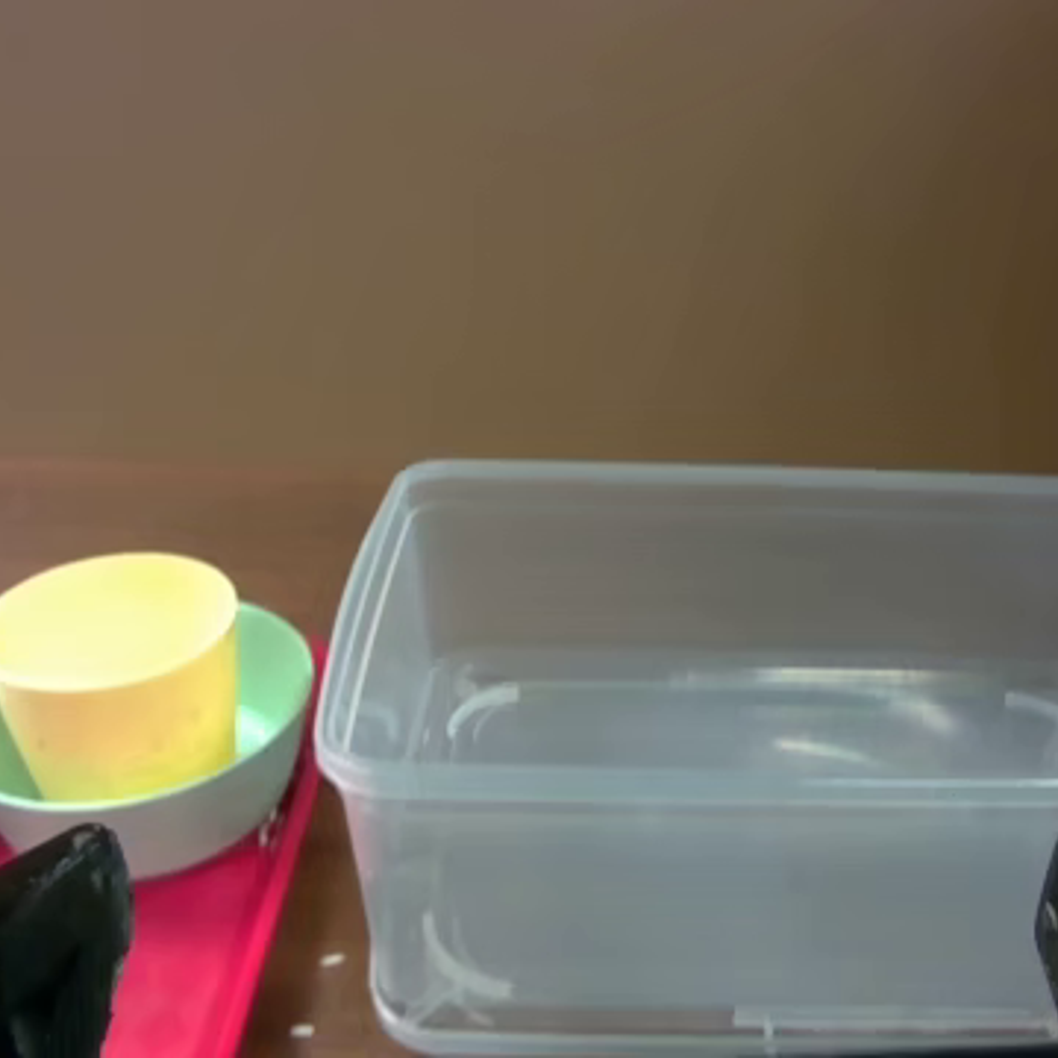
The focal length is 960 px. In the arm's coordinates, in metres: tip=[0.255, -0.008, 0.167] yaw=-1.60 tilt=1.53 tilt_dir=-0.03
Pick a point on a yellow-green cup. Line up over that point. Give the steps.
Yellow-green cup: at (107, 633)
Going straight down, the gripper lands: below the image
Error right in the image ≈ -0.158 m
Error up in the image ≈ 0.202 m
Image right, in the arm's axes = (cos(yaw), sin(yaw)) = (cos(-1.60), sin(-1.60)) = (-0.029, -1.000)
Image up, in the arm's axes = (-sin(yaw), cos(yaw)) = (1.000, -0.029)
Move = error right × image right + error up × image up = -0.158 × (-0.029, -1.000) + 0.202 × (1.000, -0.029) = (0.207, 0.152) m
Target = tip + move = (0.255, -0.008) + (0.207, 0.152) = (0.462, 0.144) m
Length of the move = √(0.207² + 0.152²) = 0.257 m
Already lined up (within 0.02 m)? 0.257 ≥ 0.02, so no
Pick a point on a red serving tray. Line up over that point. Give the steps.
Red serving tray: at (213, 906)
Going straight down, the gripper lands: below the image
Error right in the image ≈ -0.110 m
Error up in the image ≈ 0.147 m
Image right, in the arm's axes = (cos(yaw), sin(yaw)) = (cos(-1.60), sin(-1.60)) = (-0.029, -1.000)
Image up, in the arm's axes = (-sin(yaw), cos(yaw)) = (1.000, -0.029)
Move = error right × image right + error up × image up = -0.110 × (-0.029, -1.000) + 0.147 × (1.000, -0.029) = (0.150, 0.106) m
Target = tip + move = (0.255, -0.008) + (0.150, 0.106) = (0.405, 0.098) m
Length of the move = √(0.150² + 0.106²) = 0.184 m
Already lined up (within 0.02 m)? 0.184 ≥ 0.02, so no
